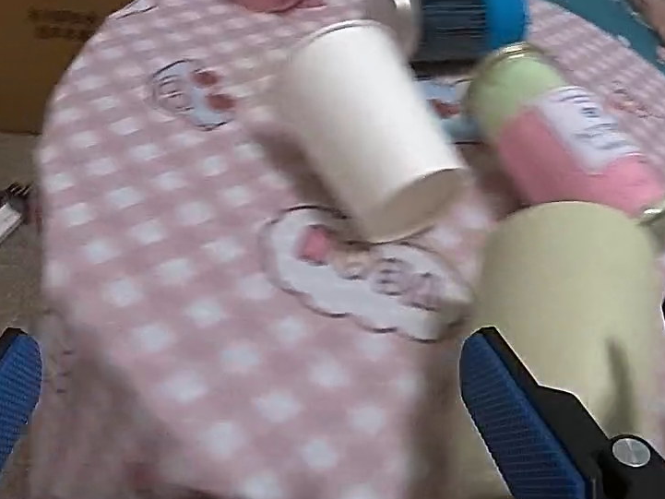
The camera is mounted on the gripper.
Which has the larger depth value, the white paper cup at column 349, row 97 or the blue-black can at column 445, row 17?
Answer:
the blue-black can
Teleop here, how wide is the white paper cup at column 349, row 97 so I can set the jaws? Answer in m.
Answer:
0.061 m
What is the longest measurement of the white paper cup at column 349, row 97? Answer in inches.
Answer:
4.2 in
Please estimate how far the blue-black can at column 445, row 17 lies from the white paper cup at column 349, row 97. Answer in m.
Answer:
0.140 m
